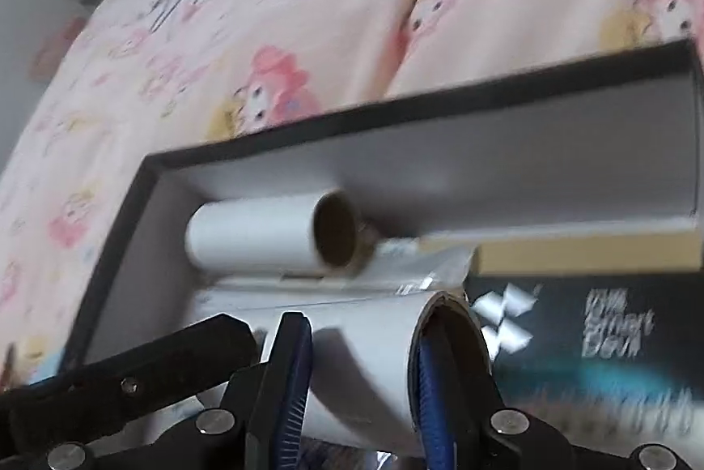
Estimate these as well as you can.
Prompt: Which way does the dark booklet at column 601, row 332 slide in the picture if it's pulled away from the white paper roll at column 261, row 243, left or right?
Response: right

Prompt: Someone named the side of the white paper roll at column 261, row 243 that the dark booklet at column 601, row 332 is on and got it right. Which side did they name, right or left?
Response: right

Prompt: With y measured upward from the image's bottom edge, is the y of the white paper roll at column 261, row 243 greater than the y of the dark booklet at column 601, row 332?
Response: yes

